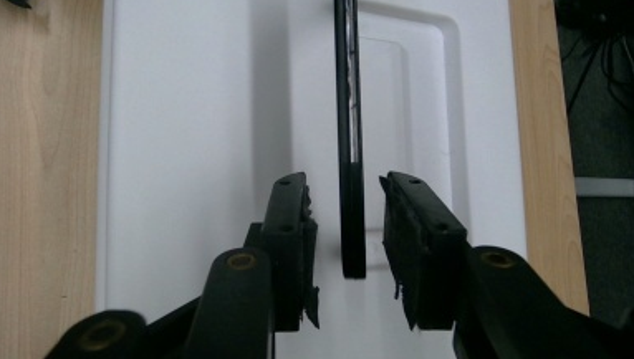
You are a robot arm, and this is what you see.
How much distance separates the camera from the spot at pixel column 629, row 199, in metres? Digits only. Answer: 1.352
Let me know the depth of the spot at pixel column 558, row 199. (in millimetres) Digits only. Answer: 380
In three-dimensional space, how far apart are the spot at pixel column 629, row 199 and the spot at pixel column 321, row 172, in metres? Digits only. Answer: 1.628
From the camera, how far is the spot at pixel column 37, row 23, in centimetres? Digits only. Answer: 23.9
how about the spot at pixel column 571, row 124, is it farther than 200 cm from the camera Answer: No
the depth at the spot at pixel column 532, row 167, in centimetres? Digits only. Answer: 37.1
